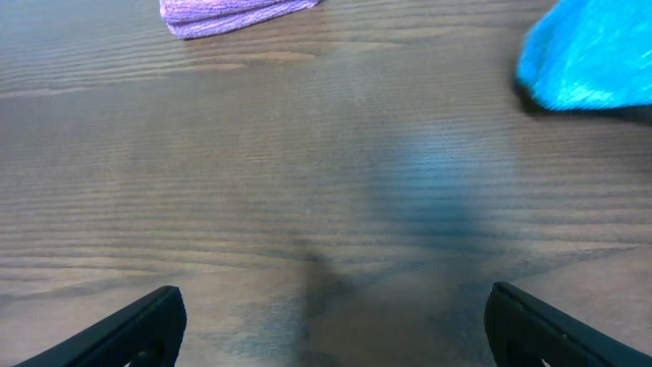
The along-axis distance from the fingertips to the purple cloth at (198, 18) works out to 26.7 centimetres.
With respect to the fingers, the purple cloth is located on the left.
